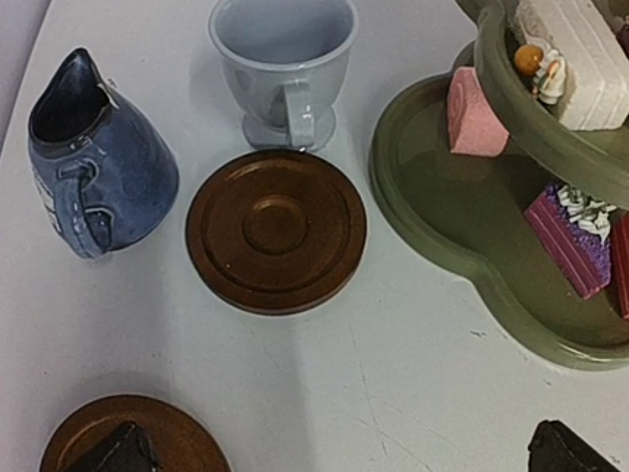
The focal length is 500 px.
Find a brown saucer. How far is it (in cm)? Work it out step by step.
Position in the image: (276, 220)
Edge pixels: (186, 232), (365, 232)
Size in the image = 365 − 186 = 179 px
True size ≈ 10.8 cm
Distance = focal length × true size ÷ size in the image = 500 × 10.8 ÷ 179 = 30.2 cm
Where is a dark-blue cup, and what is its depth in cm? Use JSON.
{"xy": [106, 176], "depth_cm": 25.2}
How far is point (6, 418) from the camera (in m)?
0.229
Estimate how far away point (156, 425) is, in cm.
23.1
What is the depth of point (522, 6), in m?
0.205
